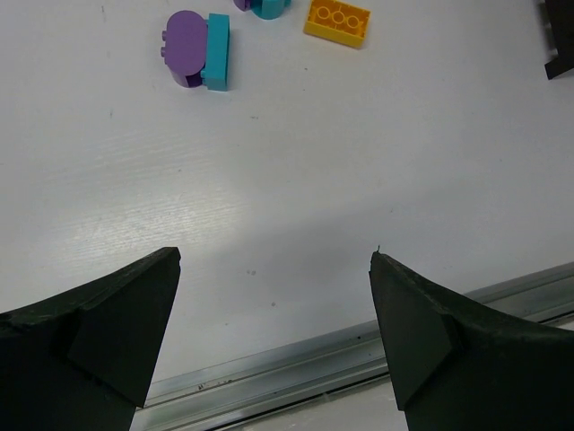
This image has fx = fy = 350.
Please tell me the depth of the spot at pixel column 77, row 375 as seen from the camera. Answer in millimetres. 79
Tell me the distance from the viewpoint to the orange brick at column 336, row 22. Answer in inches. 14.2
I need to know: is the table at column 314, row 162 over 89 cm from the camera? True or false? False
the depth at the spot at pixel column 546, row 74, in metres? 0.413
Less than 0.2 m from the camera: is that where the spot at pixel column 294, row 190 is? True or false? False
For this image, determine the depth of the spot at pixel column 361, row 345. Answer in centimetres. 38.0
